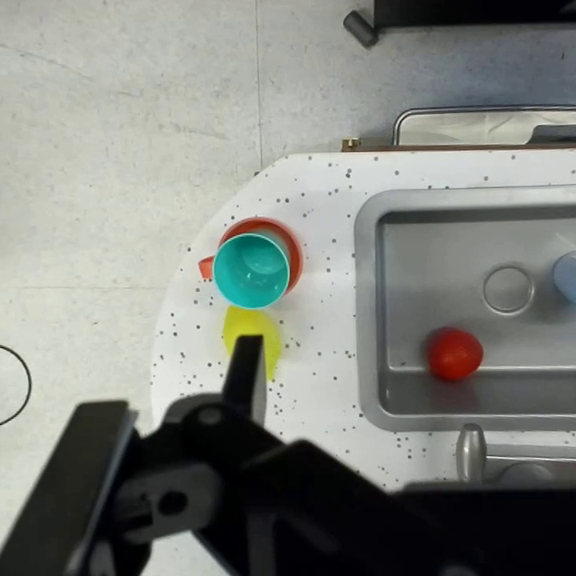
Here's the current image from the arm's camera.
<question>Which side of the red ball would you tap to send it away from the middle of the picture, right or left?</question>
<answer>left</answer>
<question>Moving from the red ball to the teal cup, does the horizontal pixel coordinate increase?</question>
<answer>no</answer>
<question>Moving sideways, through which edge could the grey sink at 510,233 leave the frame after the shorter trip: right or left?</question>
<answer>right</answer>
